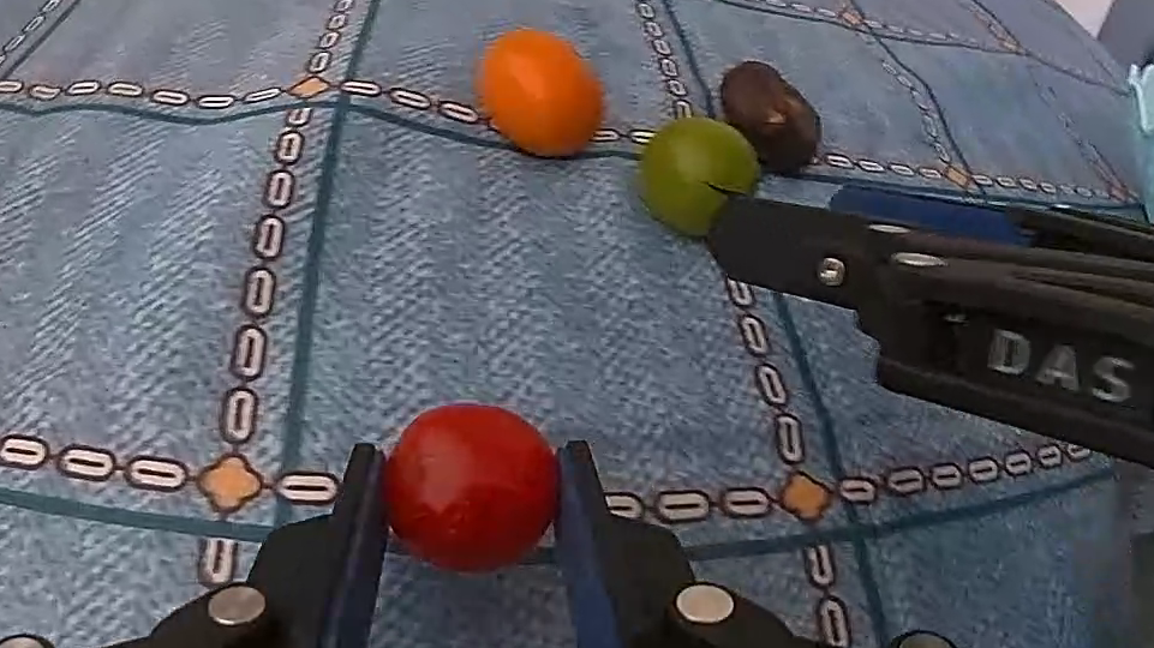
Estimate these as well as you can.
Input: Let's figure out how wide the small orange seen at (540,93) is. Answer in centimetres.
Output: 3.3 cm.
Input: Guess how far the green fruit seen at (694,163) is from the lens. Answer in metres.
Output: 0.194 m.
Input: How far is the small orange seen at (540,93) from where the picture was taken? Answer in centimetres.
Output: 20.7 cm.
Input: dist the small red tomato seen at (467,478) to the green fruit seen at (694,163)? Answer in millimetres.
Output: 123 mm.
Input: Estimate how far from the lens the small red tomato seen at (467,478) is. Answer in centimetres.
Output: 10.7 cm.
